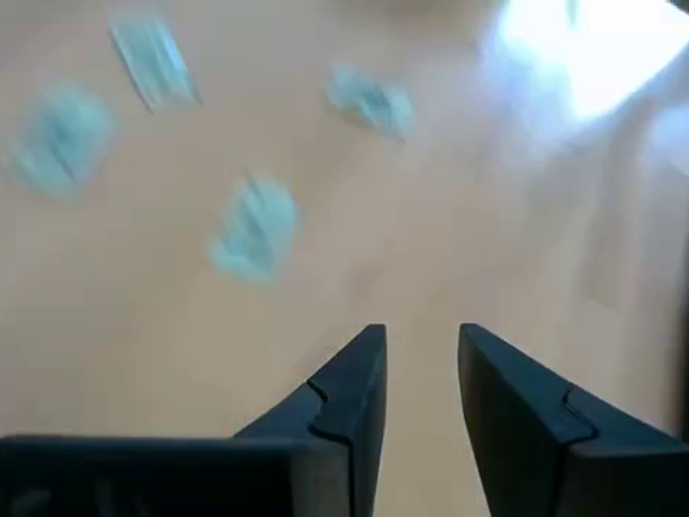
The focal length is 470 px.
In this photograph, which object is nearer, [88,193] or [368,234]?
[88,193]

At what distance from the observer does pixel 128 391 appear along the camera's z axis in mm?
226

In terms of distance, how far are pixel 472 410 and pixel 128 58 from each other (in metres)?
0.310

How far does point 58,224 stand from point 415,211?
21.0 centimetres

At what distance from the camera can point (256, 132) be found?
12.03 inches

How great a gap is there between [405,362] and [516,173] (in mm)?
185

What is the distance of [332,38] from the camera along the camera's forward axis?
1.185ft

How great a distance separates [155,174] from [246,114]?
0.241ft

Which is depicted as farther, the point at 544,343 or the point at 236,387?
the point at 544,343

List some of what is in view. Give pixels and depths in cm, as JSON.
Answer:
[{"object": "packets", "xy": [253, 229], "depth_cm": 27.7}]

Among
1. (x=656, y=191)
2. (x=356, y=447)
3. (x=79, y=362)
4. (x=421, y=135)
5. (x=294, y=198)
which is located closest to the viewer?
(x=356, y=447)

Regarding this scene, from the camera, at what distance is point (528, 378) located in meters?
0.074

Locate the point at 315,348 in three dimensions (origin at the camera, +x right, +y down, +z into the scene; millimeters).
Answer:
(-16, 50, 259)

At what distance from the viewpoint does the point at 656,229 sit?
0.382 meters

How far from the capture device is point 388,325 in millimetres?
277

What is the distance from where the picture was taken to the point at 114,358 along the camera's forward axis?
230 millimetres

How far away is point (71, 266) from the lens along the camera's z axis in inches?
9.49

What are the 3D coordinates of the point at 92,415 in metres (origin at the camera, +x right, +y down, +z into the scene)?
(-0.116, 0.073, 0.218)
